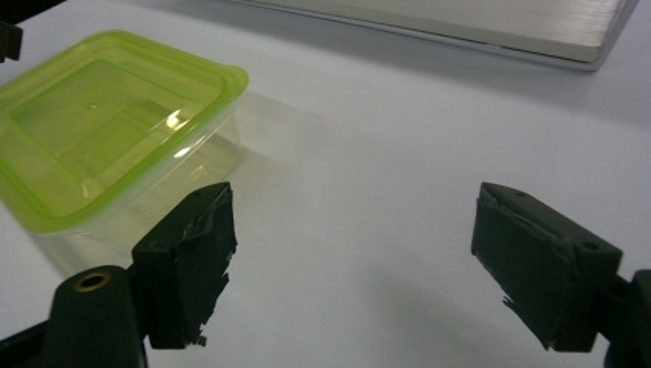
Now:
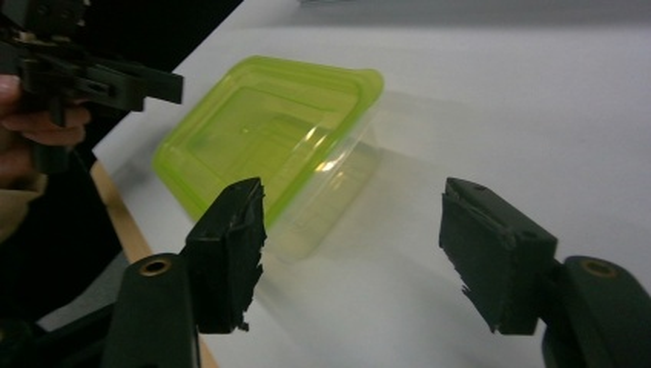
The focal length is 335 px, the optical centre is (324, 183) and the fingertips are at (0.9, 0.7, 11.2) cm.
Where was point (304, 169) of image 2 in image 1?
[153, 154]
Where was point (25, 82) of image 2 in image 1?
out of view
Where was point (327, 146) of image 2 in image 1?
[182, 134]
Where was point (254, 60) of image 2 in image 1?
[118, 34]
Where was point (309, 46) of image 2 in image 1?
[186, 36]
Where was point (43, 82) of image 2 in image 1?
out of view
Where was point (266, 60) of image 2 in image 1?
[131, 37]
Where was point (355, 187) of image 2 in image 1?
[212, 182]
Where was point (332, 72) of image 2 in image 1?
[197, 61]
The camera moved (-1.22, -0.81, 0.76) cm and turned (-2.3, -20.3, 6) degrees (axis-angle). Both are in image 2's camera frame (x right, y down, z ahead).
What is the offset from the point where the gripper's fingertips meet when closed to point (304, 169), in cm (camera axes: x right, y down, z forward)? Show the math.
In image 1: (153, 154)
Lens distortion: small
With the camera's turn undone = (153, 154) rotated by (2.3, 20.3, -6) degrees = (281, 154)
Shift in x = 281 - 304 = -23 px
Pixels from centre = 281 - 324 = -43 px
Depth = (focal length * move right - pixels from centre * move ahead) / shift = (335 * (-1.22) - (-43) * 0.76) / (-23) = (-408.7 - (-32.68)) / (-23) = -376.02 / (-23) = 16.3 cm
Right of the camera = (x - centre x) * depth / focal length = (304 - 324) * 16.3 / 335 = -1.0 cm
Down from the camera = (y - centre y) * depth / focal length = (169 - 183) * 16.3 / 335 = -0.7 cm
Offset = (right, down, depth) - fingertips = (-1.0, -0.7, 16.3) - (0.9, 0.7, 11.2) = (-1.9, -1.4, 5.1) cm
Between the fingers? no
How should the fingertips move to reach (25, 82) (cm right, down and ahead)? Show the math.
In image 1: out of view, so can't triangulate
Estimated depth: about 23.8 cm
Right of the camera: about -21.5 cm
Down from the camera: about -7.3 cm
Offset = (right, down, depth) - fingertips = (-21.5, -7.3, 23.8) - (0.9, 0.7, 11.2) = (-22.4, -8.0, 12.6) cm
Between the fingers? no
